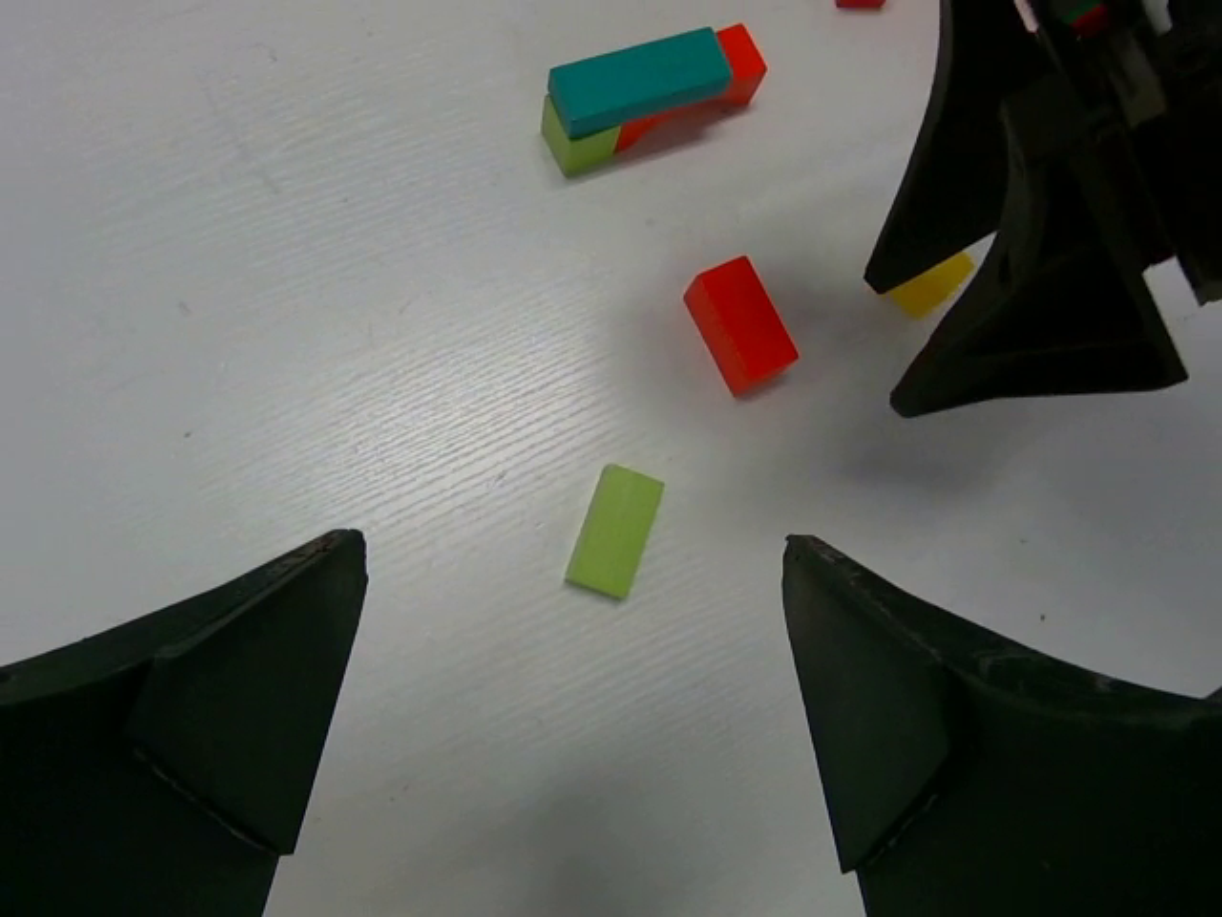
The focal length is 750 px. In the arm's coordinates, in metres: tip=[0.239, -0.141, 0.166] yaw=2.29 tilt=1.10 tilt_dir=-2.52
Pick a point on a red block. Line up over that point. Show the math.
Red block: at (728, 300)
Spot straight below the gripper: (515, 585)
Gap right in the picture ≈ 0.083 m
Gap up in the picture ≈ 0.116 m
Picture right, in the arm's axes = (cos(yaw), sin(yaw)) = (cos(2.29), sin(2.29)) = (-0.659, 0.752)
Picture up, in the arm's axes = (-sin(yaw), cos(yaw)) = (-0.752, -0.659)
Move = gap right × picture right + gap up × picture up = 0.083 × (-0.659, 0.752) + 0.116 × (-0.752, -0.659) = (-0.142, -0.014) m
New position = tip + move = (0.239, -0.141) + (-0.142, -0.014) = (0.097, -0.155) m
Distance to move = √((-0.142)² + (-0.014)²) = 0.143 m
Lined up to begin with (within 0.02 m)? 0.143 ≥ 0.02, so no
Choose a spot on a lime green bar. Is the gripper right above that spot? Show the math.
Lime green bar: at (604, 562)
Spot straight below the gripper: (515, 585)
Gap right in the picture ≈ 0.033 m
Gap up in the picture ≈ 0.009 m
Picture right, in the arm's axes = (cos(yaw), sin(yaw)) = (cos(2.29), sin(2.29)) = (-0.659, 0.752)
Picture up, in the arm's axes = (-sin(yaw), cos(yaw)) = (-0.752, -0.659)
Move = gap right × picture right + gap up × picture up = 0.033 × (-0.659, 0.752) + 0.009 × (-0.752, -0.659) = (-0.029, 0.019) m
New position = tip + move = (0.239, -0.141) + (-0.029, 0.019) = (0.210, -0.122) m
Distance to move = √((-0.029)² + 0.019²) = 0.035 m
Lined up (within 0.02 m)? 0.035 ≥ 0.02, so no
